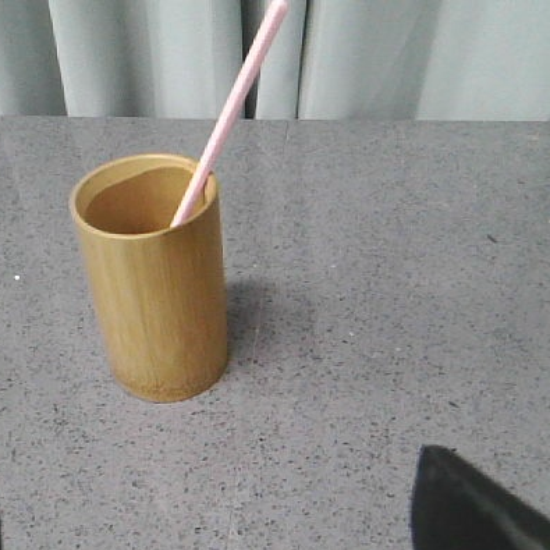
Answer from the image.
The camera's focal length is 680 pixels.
Relative to my gripper, is the pink chopstick at [233, 105] on the left or the right?
right

Compute the distance between the fingertips and the bamboo holder at [156, 279].
24.2 cm

Depth of the pink chopstick at [233, 105] from the viewer?
34.8 cm

